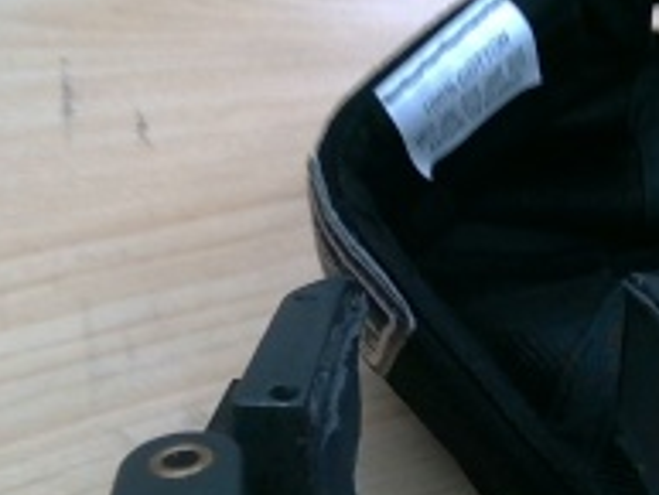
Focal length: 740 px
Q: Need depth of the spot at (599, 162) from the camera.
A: 0.187 meters.
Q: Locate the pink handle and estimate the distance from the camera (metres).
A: Not visible.
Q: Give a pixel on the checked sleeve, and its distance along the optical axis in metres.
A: Not in the image.
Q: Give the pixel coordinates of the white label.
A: (459, 76)
